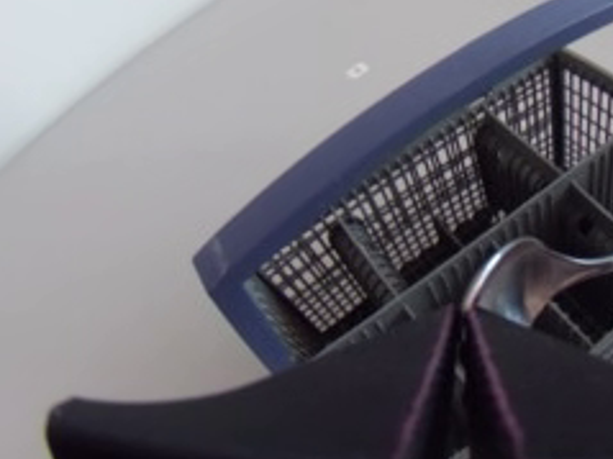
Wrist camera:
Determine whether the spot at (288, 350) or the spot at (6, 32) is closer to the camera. The spot at (288, 350)
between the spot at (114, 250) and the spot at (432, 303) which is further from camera The spot at (114, 250)
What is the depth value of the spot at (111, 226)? 53.0 cm
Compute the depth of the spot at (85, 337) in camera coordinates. 47.2 cm
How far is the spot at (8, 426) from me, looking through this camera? 45.5 cm
